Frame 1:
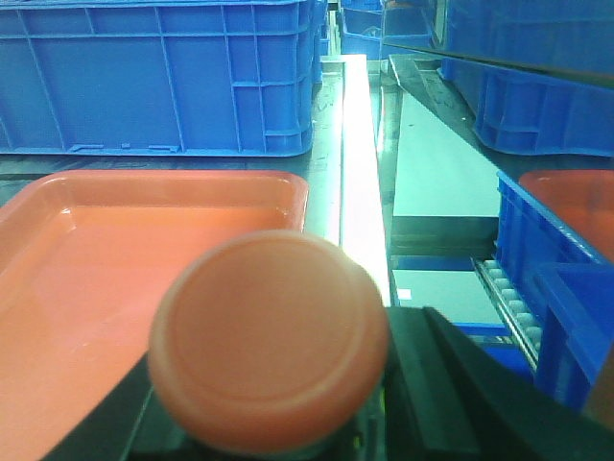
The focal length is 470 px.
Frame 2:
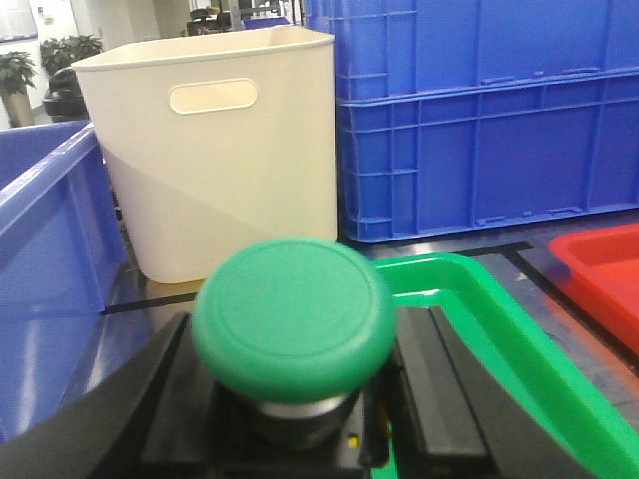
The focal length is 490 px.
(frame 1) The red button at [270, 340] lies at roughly 7.4 cm from the camera.
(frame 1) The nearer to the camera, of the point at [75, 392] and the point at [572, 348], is the point at [75, 392].
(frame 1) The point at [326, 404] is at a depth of 6.9 cm.
